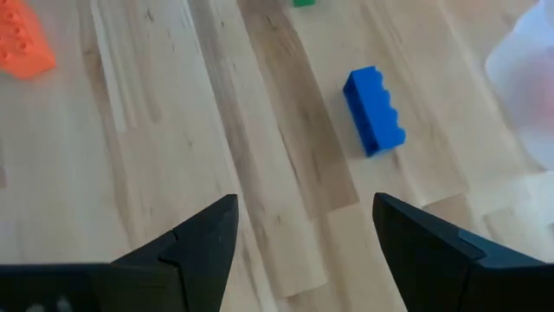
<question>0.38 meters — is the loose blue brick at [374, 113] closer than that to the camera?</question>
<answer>yep</answer>
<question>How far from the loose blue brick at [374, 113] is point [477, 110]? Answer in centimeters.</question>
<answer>10.4 centimeters</answer>
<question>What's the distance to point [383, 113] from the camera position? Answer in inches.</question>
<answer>8.1 inches</answer>
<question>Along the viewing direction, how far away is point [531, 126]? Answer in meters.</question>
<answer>0.235 meters</answer>
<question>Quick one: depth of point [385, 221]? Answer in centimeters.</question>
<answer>9.4 centimeters</answer>
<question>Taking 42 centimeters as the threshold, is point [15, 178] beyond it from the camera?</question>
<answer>nope</answer>
